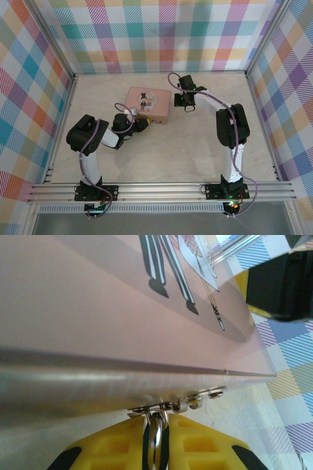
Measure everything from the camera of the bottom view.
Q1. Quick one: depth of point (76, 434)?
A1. about 10.0 cm

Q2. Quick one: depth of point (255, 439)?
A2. about 32.4 cm

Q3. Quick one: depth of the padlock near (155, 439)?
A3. about 7.2 cm

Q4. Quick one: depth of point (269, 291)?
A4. about 19.1 cm

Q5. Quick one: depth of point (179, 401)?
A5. about 7.7 cm

